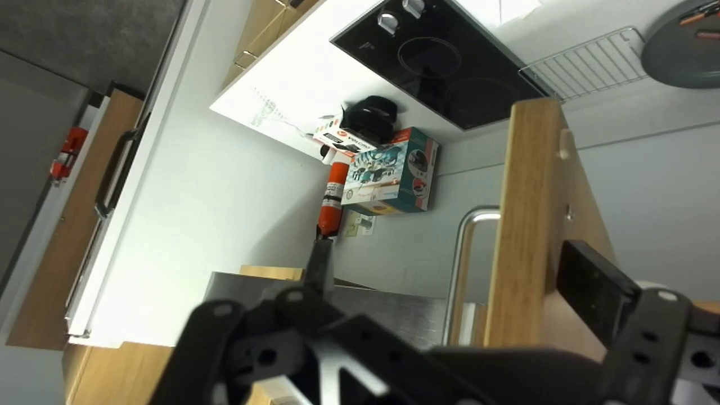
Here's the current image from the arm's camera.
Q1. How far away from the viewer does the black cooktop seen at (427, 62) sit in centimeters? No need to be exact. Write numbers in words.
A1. Ninety-seven centimetres

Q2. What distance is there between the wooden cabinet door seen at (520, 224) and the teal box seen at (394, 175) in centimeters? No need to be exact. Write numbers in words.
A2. One hundred twelve centimetres

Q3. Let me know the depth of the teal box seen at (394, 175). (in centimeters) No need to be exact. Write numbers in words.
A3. One hundred twenty-seven centimetres

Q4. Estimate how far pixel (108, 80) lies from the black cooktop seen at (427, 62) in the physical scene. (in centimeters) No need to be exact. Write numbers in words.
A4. Three hundred sixty-nine centimetres

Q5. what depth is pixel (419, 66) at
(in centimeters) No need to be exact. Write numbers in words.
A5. Ninety-nine centimetres

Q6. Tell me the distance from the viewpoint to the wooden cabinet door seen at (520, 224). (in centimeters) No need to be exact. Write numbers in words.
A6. Fifteen centimetres

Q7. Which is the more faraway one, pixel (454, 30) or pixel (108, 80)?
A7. Pixel (108, 80)

